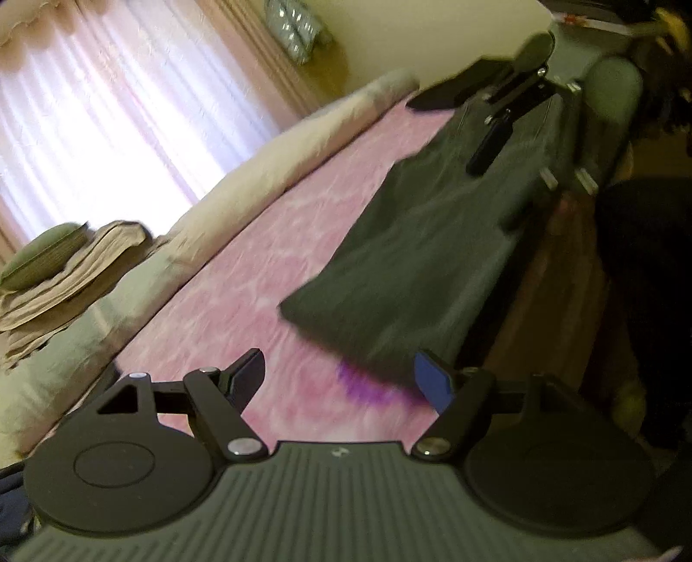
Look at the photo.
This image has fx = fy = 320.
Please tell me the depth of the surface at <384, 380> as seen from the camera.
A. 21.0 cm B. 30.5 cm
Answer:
A
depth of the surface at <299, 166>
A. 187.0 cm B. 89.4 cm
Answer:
B
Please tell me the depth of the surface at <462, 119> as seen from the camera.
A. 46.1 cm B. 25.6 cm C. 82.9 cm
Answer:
A
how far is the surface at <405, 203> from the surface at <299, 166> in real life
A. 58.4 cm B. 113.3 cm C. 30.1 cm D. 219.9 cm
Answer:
A
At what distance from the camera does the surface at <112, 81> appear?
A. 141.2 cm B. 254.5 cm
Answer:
A
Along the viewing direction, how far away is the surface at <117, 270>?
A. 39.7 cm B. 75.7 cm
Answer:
B
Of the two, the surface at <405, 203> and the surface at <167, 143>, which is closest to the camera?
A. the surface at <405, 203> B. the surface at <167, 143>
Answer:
A
